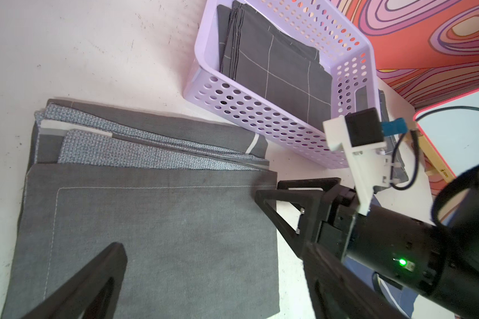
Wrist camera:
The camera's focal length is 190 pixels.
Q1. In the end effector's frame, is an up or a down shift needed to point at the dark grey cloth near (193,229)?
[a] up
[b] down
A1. b

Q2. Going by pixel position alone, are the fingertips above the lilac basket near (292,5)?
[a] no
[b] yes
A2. a

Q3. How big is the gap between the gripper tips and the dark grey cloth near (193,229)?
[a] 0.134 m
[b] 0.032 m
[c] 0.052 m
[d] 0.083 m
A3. a

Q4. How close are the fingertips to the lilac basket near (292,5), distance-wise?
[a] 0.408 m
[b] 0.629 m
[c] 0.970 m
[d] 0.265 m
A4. a

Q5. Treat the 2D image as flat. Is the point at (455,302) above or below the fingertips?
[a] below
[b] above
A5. a

